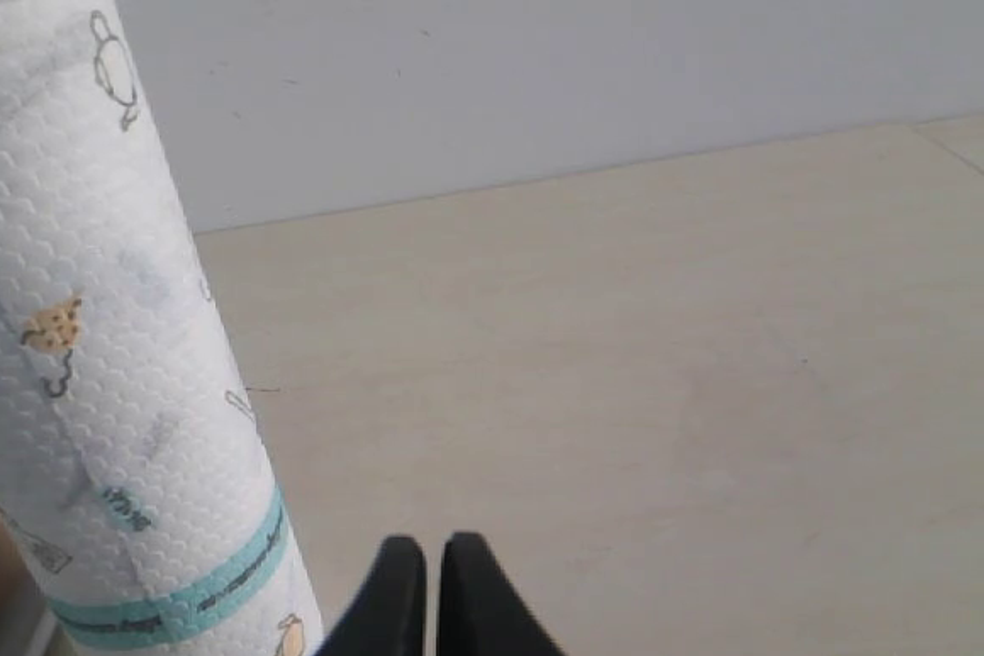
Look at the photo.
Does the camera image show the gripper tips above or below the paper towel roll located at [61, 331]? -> In the camera image, the gripper tips are below the paper towel roll located at [61, 331].
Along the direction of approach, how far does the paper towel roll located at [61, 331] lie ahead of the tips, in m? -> Estimated 0.099m.
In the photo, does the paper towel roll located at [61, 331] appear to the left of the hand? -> yes
